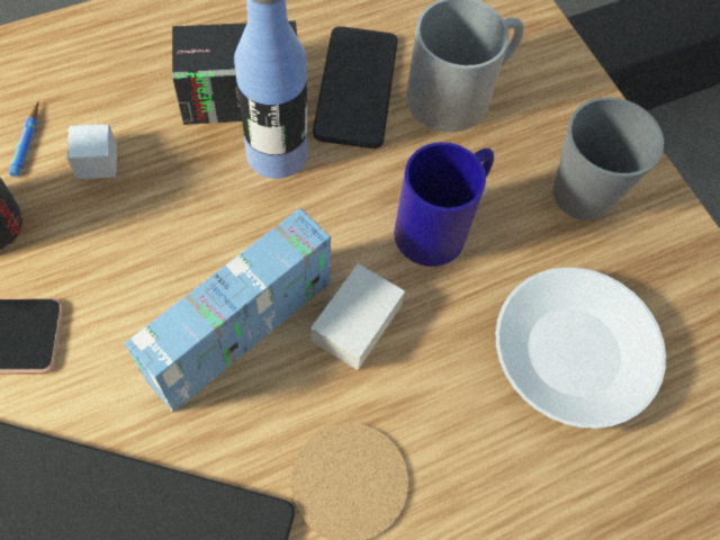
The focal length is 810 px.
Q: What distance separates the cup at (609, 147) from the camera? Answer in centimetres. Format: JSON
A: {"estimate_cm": 77.2}
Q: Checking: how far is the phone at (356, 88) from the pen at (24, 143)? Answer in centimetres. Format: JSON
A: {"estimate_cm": 32.9}
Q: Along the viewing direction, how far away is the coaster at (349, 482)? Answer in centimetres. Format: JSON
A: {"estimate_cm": 65.6}
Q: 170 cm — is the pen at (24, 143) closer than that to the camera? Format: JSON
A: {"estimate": true}
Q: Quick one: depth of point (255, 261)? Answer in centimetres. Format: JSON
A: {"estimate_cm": 64.5}
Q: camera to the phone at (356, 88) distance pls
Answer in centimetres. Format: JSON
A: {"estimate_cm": 83.0}
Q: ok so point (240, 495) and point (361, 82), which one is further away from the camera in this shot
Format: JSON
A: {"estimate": "point (361, 82)"}
